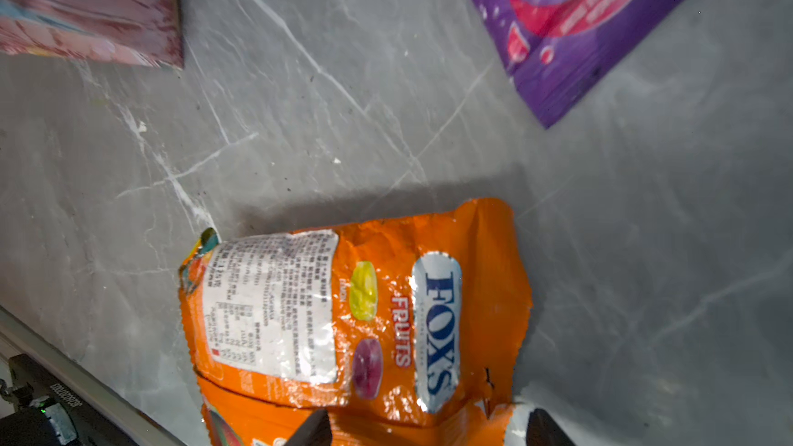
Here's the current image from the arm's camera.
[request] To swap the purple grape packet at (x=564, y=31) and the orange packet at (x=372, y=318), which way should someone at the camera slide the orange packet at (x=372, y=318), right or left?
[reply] right
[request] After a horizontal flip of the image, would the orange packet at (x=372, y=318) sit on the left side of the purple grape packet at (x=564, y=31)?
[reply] no
